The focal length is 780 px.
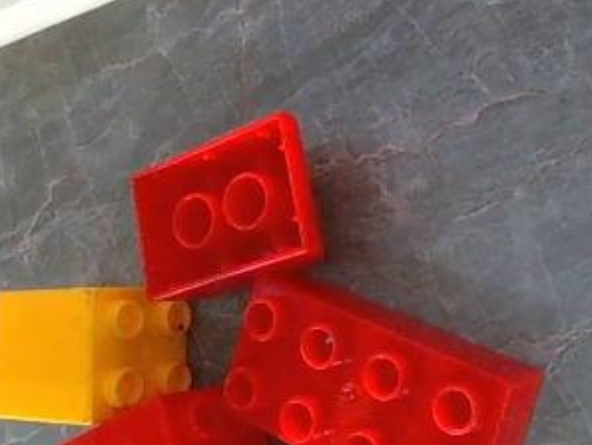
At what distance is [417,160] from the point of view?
0.177 m

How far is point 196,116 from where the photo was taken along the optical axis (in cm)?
21.8

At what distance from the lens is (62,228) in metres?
0.248

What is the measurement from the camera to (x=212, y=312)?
0.210 metres

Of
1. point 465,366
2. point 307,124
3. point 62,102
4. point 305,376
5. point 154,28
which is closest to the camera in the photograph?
point 465,366

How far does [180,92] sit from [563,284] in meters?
0.120

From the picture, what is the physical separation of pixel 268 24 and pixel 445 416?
0.112 meters

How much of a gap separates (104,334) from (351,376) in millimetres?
65

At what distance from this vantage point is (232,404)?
174mm

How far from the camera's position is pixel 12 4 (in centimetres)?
21.3

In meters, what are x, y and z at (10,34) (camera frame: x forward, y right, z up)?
(0.222, -0.078, 0.052)

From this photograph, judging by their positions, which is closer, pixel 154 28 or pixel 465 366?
pixel 465 366

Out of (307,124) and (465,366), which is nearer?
(465,366)

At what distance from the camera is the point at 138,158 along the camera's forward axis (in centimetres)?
23.1

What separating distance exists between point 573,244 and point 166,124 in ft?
0.397

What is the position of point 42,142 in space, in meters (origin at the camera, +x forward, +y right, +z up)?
(0.257, -0.080, 0.026)

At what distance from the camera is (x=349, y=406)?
160mm
